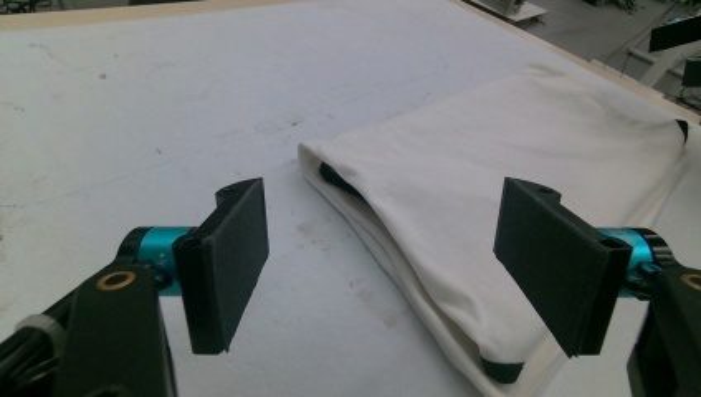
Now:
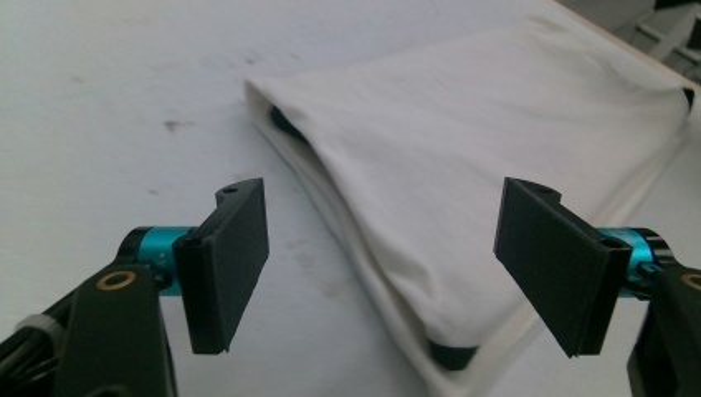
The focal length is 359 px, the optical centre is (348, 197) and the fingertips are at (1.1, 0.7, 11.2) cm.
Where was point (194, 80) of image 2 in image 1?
[251, 144]
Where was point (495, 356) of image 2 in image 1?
[538, 371]
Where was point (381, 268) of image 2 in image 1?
[432, 299]
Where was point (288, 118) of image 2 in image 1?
[338, 172]
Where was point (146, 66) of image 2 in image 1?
[210, 135]
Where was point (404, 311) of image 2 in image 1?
[457, 335]
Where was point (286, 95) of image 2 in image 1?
[332, 152]
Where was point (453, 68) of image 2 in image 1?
[469, 117]
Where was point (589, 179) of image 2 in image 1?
[601, 210]
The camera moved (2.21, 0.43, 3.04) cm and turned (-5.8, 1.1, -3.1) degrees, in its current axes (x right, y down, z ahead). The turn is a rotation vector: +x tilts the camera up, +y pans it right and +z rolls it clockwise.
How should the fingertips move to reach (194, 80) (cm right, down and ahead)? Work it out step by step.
In image 1: (251, 144)
Lens distortion: small
Without the rotation = (251, 144) rotated by (5.8, -1.1, 3.1) degrees = (246, 100)
Disparity in x = 246 - 194 = 52 px
Pixels from centre = 246 - 348 = -102 px
Depth = (focal length * move right - pixels from centre * move ahead) / disparity = (359 * 2.21 - (-102) * 3.04) / 52 = (793.39 - (-310.08)) / 52 = 1103.47 / 52 = 21.2 cm
Right of the camera = (x - centre x) * depth / focal length = (194 - 348) * 21.2 / 359 = -9.1 cm
Down from the camera = (y - centre y) * depth / focal length = (80 - 197) * 21.2 / 359 = -6.9 cm
Offset = (right, down, depth) - fingertips = (-9.1, -6.9, 21.2) - (1.1, 0.7, 11.2) = (-10.2, -7.6, 10.0) cm
Between the fingers? no
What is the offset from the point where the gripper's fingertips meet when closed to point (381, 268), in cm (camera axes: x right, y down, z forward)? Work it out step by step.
In image 1: (432, 299)
Lens distortion: small
Without the rotation = (432, 299) rotated by (5.8, -1.1, 3.1) degrees = (418, 264)
Disparity in x = 418 - 381 = 37 px
Pixels from centre = 418 - 348 = 70 px
Depth = (focal length * move right - pixels from centre * move ahead) / disparity = (359 * 2.21 - 70 * 3.04) / 37 = (793.39 - 212.8) / 37 = 580.59 / 37 = 15.7 cm
Right of the camera = (x - centre x) * depth / focal length = (381 - 348) * 15.7 / 359 = 1.4 cm
Down from the camera = (y - centre y) * depth / focal length = (268 - 197) * 15.7 / 359 = 3.1 cm
Offset = (right, down, depth) - fingertips = (1.4, 3.1, 15.7) - (1.1, 0.7, 11.2) = (0.3, 2.4, 4.5) cm
Between the fingers? no
